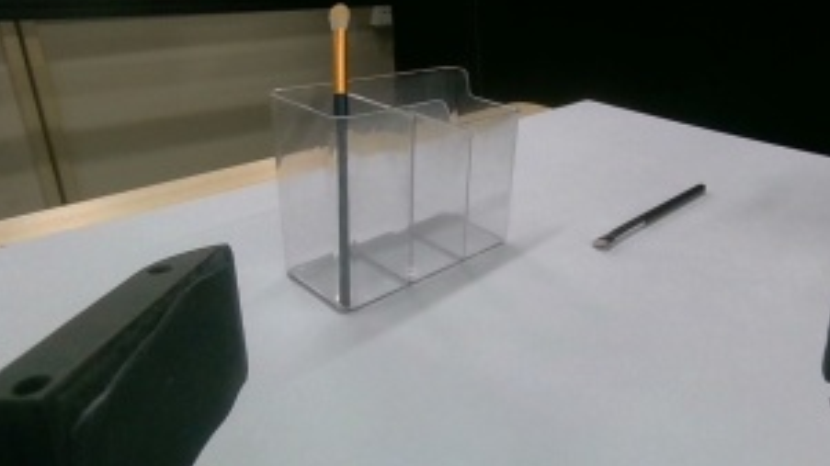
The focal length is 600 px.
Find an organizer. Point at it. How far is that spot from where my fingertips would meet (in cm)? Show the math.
Where the fingertips would meet: at (526, 265), depth ≈ 11.4 cm
Organizer: at (398, 166), depth ≈ 28.6 cm
Forward = object depth - fingertip depth = 28.6 - 11.4 = 17.2 cm
Right of the fingertips ≈ -4.6 cm
Down from the fingertips ≈ -3.6 cm
Total distance = sqrt(forward^2 + right^2 + down^2) = sqrt(17.2^2 + (-4.6)^2 + (-3.6)^2) = 18.2 cm
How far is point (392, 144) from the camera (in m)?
0.28
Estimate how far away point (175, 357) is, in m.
0.07
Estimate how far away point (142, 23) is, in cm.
137.6
